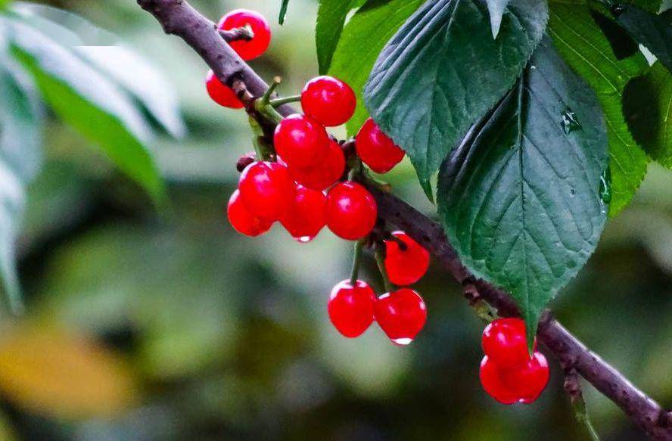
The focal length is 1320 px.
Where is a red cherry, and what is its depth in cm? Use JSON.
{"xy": [266, 190], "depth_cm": 34.7}
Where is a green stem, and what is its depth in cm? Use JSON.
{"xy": [382, 268], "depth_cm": 37.4}
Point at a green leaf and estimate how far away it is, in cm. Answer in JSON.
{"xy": [530, 186], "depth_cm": 33.4}
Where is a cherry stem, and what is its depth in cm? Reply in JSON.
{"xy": [356, 262], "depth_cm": 37.3}
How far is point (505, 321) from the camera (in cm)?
35.4
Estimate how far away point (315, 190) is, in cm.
37.3
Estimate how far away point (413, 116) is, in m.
0.330
